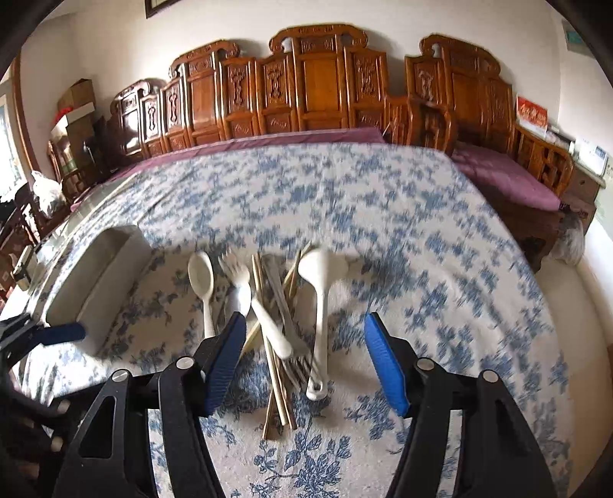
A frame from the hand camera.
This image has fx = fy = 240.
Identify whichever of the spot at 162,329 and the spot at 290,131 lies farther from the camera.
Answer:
spot at 290,131
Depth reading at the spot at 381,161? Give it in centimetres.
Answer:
48
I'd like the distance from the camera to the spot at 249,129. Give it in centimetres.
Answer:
117
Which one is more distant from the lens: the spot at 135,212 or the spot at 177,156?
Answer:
spot at 177,156
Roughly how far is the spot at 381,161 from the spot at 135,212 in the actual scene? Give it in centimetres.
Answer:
59
